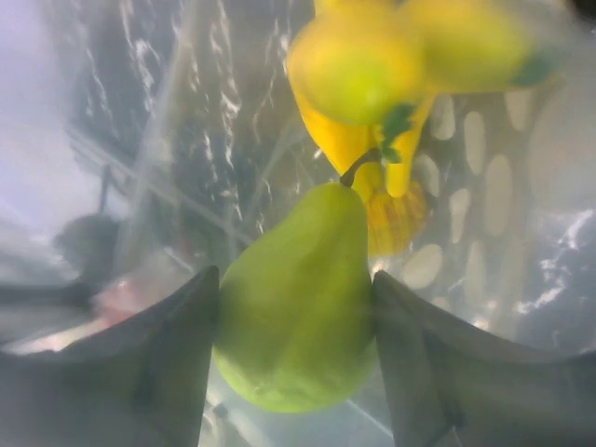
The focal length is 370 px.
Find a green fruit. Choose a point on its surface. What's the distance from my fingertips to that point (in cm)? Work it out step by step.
Where the fingertips would meet: at (297, 275), depth ≈ 14.9 cm
Green fruit: at (294, 349), depth ≈ 11.8 cm
Ahead = object depth - fingertip depth = 11.8 - 14.9 = -3.1 cm
Right of the fingertips ≈ 0.0 cm
Down from the fingertips ≈ 2.0 cm
Straight-line distance = √(ahead² + right² + down²) = √((-3.1)² + 0.0² + 2.0²) = 3.7 cm
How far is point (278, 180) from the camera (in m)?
0.342
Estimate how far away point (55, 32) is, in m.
0.506
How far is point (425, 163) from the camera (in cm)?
24.1
